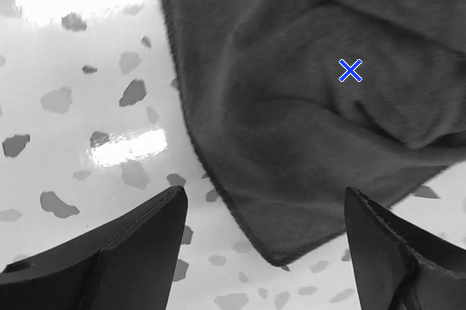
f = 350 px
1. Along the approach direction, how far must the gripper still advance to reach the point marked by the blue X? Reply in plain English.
In the pointing direction, the distance still to close between the jaws and the point marked by the blue X is 0.058 metres.
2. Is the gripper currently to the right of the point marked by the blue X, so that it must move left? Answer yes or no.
no
